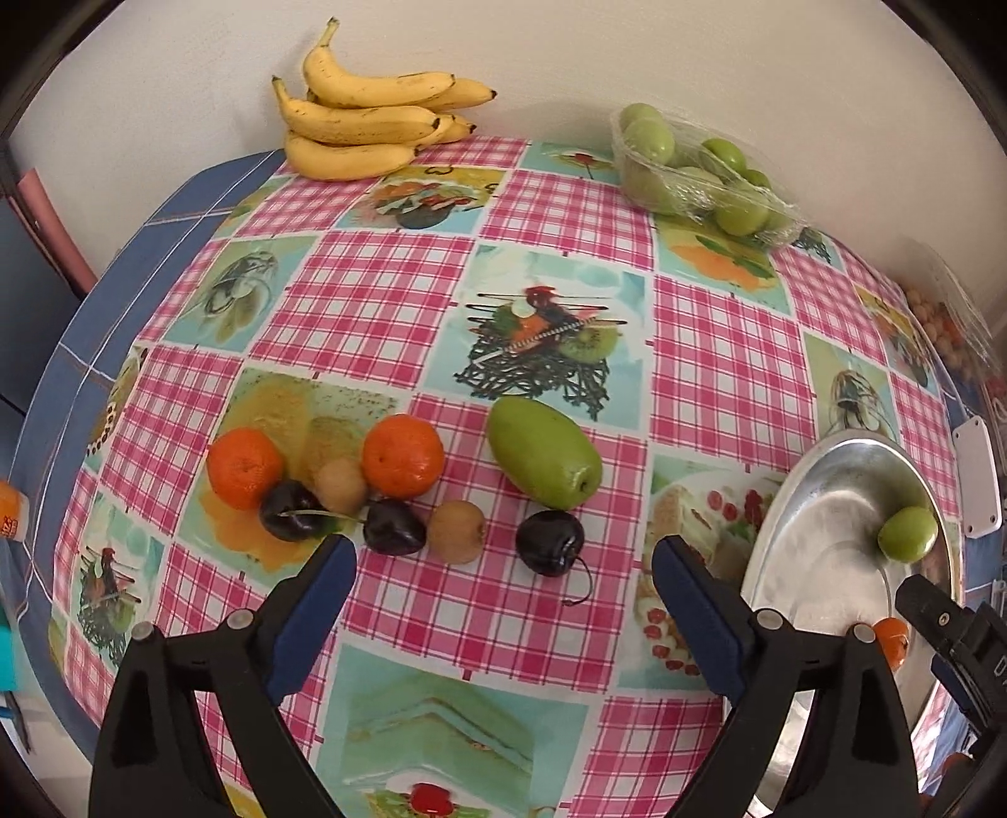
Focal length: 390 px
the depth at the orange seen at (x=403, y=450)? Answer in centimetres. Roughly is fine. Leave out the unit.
15
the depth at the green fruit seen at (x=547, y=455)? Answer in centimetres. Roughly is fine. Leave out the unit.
15
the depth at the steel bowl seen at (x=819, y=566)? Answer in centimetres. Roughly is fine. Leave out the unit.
15
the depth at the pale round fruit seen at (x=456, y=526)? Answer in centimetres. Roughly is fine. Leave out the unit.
15
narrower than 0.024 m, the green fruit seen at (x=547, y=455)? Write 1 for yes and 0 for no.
0
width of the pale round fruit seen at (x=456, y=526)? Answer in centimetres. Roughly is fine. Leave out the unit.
2
